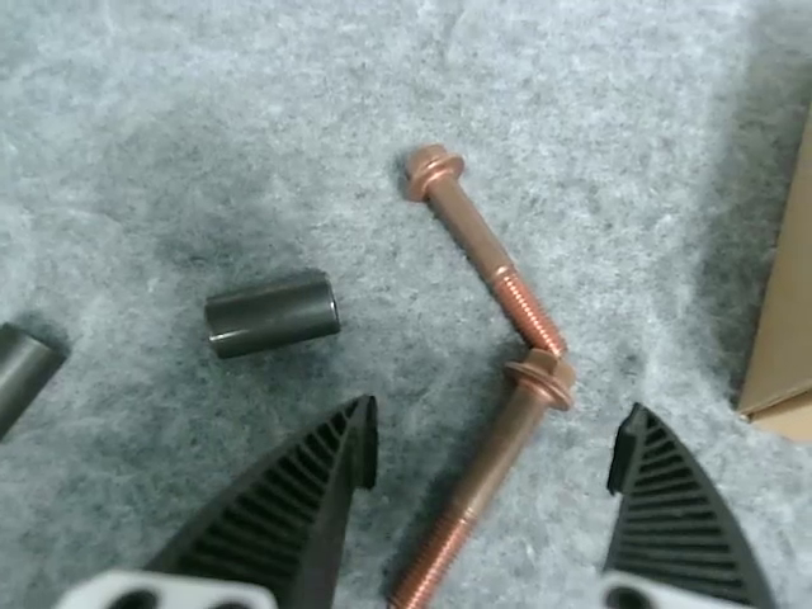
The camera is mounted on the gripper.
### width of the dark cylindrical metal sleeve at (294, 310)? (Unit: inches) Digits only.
0.7

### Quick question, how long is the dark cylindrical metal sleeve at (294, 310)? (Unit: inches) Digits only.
1.3

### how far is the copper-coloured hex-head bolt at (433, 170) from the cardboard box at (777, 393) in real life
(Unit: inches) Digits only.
4.2

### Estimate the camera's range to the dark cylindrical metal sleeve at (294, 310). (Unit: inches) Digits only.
5.9

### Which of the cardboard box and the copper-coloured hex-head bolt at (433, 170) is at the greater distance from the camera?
copper-coloured hex-head bolt

